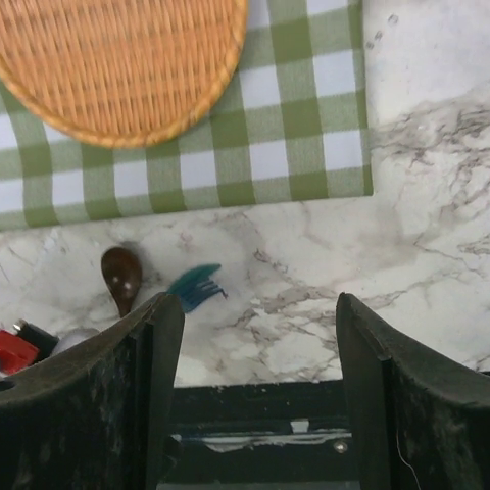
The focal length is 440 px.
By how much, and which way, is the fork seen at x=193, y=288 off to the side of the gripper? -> It comes to 5.9 cm left.
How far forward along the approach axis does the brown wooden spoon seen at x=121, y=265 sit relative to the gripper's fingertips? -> 12.9 cm ahead.
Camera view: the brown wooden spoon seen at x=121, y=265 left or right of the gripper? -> Left, judging by the image.
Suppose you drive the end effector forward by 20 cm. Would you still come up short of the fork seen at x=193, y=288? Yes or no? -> No
